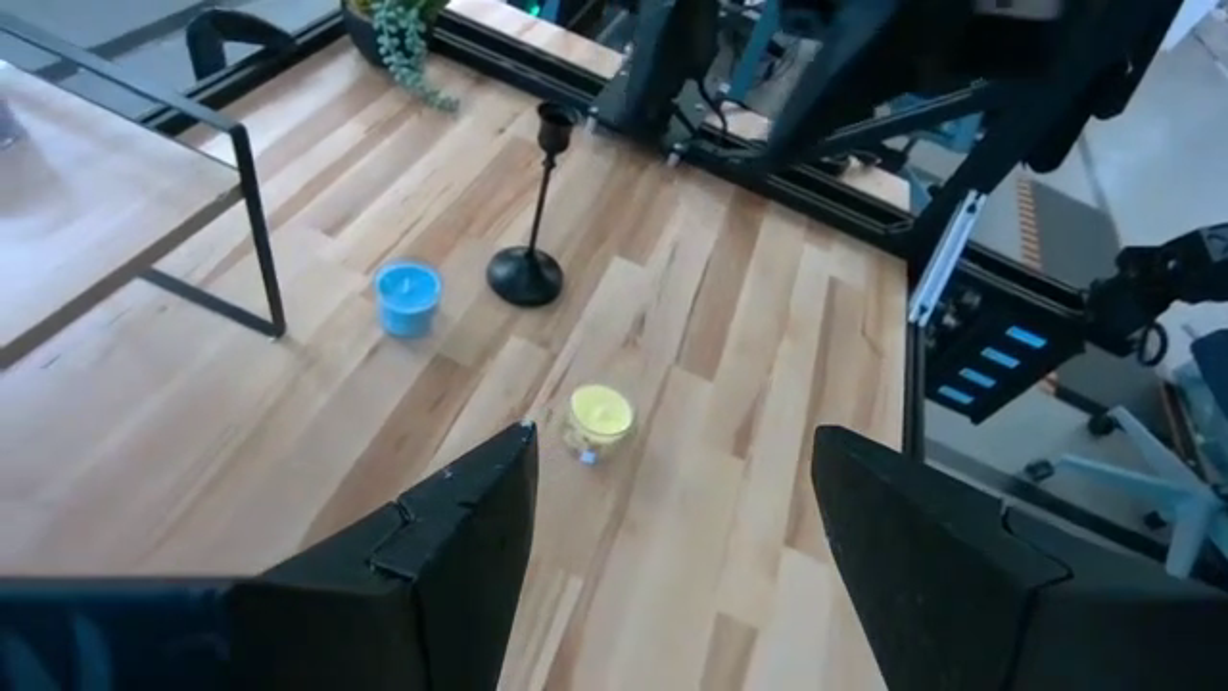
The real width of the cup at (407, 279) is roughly 4.6 centimetres.
